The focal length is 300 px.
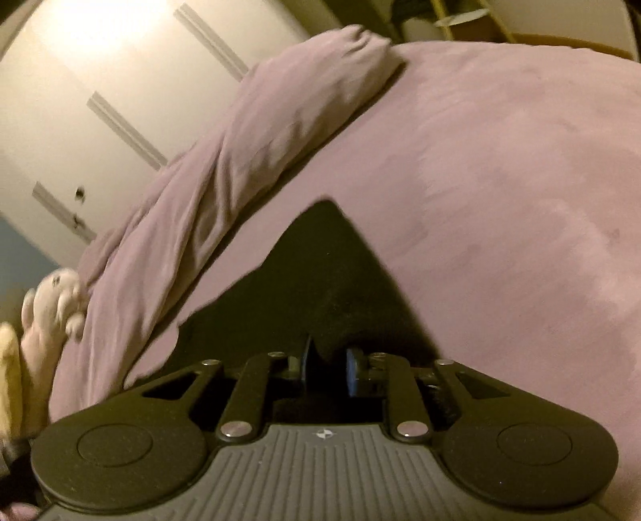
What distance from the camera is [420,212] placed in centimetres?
25.1

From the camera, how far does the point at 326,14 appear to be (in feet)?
8.155

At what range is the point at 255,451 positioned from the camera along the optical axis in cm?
5.0

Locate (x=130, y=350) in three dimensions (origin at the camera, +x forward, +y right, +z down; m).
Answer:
(0.468, -0.372, 0.146)

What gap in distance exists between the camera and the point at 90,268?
74.8 cm

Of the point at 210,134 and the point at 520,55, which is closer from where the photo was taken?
the point at 520,55

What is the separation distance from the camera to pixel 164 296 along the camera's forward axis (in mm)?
471

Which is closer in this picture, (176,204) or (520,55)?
(520,55)

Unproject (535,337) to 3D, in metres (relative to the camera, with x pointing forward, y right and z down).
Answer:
(0.140, 0.122, 0.037)

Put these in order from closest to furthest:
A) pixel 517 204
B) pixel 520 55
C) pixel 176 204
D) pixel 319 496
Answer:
pixel 319 496 < pixel 517 204 < pixel 520 55 < pixel 176 204

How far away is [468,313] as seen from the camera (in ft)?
0.577

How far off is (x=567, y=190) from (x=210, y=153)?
525 mm

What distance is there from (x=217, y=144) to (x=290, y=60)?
0.210 m

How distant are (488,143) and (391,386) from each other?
0.895 feet

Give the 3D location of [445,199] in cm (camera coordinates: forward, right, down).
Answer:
(24.1, 10.4, -6.4)

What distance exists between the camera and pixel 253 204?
19.39 inches

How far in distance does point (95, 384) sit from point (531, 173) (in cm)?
77.6

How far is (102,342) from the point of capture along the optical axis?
0.471 m

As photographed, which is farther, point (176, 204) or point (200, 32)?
point (200, 32)

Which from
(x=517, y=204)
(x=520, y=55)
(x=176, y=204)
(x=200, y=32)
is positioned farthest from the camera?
(x=200, y=32)

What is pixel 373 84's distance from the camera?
444 millimetres

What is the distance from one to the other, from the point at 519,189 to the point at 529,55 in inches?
12.71

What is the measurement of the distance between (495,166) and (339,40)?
423mm
